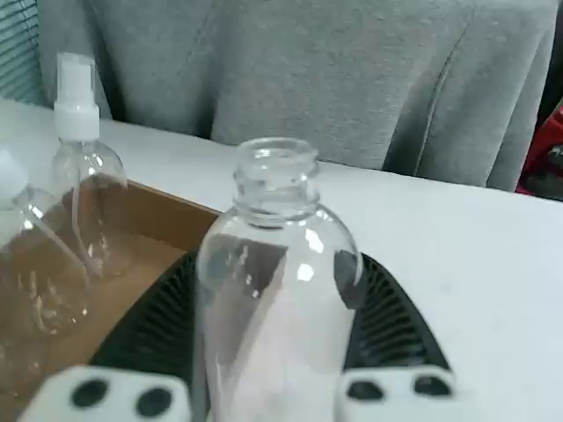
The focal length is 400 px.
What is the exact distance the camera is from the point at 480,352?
316mm

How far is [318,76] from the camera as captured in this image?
39.7cm

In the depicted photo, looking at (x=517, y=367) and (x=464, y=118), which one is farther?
(x=464, y=118)

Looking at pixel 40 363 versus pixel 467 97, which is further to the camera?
pixel 467 97

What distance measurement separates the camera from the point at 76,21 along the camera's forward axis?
0.420 meters

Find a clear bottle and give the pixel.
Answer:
(274, 291)

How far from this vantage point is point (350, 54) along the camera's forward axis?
1.250ft

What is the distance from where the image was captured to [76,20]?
0.419 metres

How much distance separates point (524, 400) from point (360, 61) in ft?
1.033

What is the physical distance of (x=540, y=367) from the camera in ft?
1.017

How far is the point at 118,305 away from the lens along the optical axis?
0.307 meters

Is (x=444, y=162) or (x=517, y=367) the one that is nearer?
(x=517, y=367)

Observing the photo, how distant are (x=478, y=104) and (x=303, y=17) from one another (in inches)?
8.08

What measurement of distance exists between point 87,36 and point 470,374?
0.488m

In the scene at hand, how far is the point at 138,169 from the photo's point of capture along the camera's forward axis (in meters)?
0.440

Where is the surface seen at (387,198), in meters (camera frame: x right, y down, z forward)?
(0.113, -0.015, 0.456)

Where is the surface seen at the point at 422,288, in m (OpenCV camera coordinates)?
(0.121, 0.071, 0.361)

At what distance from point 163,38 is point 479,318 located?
0.404 m
